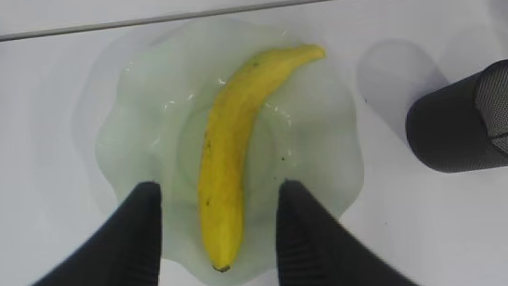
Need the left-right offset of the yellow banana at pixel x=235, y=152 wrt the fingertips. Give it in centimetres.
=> Roughly 1.6 cm right for the yellow banana at pixel x=235, y=152.
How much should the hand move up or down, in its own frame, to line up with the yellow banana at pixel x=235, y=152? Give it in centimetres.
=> The TCP, moving up or down in the gripper's frame to center on the yellow banana at pixel x=235, y=152, needs to go 11.1 cm down.
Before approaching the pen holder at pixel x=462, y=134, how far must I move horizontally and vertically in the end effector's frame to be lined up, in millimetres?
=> In the end effector's frame, pointing the fingers straight at the pen holder at pixel x=462, y=134 calls for a shift of 196 mm right and 88 mm down.
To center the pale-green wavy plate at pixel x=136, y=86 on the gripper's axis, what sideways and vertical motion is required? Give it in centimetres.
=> To line the gripper up with the pale-green wavy plate at pixel x=136, y=86 in its own frame, it should move 6.9 cm left and 6.0 cm down.
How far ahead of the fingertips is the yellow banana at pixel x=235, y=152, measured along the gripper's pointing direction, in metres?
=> 0.241 m more.
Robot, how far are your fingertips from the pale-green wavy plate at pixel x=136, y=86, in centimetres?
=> 28.0 cm away.
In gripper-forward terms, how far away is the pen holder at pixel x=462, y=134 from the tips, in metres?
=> Still 0.232 m.
